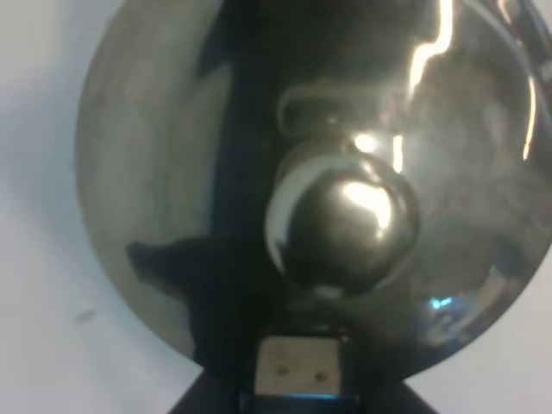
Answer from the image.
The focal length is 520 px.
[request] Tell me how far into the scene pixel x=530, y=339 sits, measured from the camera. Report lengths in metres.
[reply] Approx. 0.305 metres
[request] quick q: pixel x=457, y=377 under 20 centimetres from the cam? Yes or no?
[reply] No
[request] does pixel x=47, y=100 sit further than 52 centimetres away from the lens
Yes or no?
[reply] No
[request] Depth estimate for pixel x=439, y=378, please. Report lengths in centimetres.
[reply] Approx. 31.9 centimetres
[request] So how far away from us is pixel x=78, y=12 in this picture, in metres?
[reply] Approx. 0.311 metres
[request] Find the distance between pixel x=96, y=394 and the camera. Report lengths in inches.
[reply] Approx. 13.7 inches
